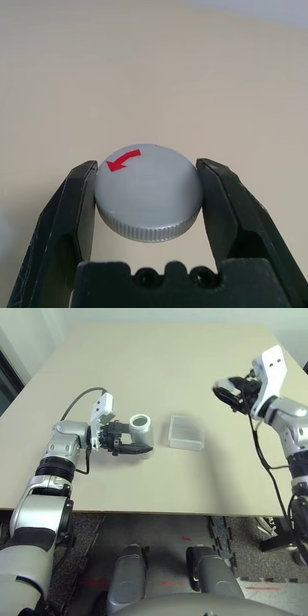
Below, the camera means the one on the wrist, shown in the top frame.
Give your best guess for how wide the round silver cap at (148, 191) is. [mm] 47
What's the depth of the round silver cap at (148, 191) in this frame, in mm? 109
